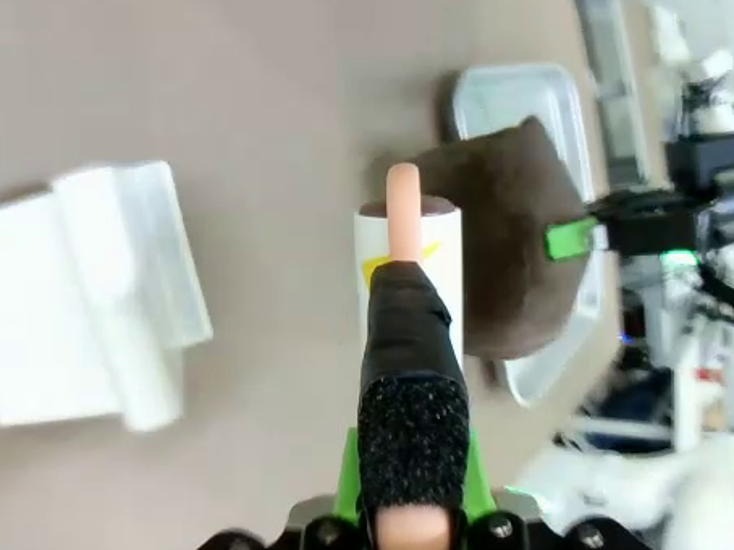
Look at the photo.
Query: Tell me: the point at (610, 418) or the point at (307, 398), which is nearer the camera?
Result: point at (307, 398)
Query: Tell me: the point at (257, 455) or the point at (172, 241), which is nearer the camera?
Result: point at (172, 241)
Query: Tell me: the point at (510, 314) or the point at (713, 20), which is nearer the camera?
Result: point at (510, 314)
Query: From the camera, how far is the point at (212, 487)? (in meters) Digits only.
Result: 0.351
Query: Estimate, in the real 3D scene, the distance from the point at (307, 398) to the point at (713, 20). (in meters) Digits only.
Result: 3.317
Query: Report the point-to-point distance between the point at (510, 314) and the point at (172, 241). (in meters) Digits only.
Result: 0.250
